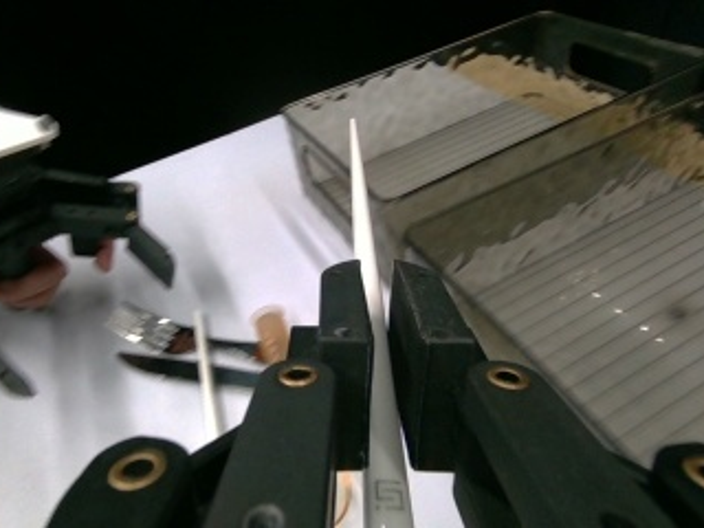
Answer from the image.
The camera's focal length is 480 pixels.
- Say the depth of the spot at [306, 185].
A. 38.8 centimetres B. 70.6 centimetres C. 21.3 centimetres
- A.
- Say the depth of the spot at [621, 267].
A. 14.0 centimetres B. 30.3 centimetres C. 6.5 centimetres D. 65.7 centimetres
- B.
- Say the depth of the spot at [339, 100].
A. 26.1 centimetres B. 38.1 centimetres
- B.
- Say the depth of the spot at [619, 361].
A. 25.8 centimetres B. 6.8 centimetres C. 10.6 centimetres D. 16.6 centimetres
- A.
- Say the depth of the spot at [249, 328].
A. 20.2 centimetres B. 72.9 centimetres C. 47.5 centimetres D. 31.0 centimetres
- D.
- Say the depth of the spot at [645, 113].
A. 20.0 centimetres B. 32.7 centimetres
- B.
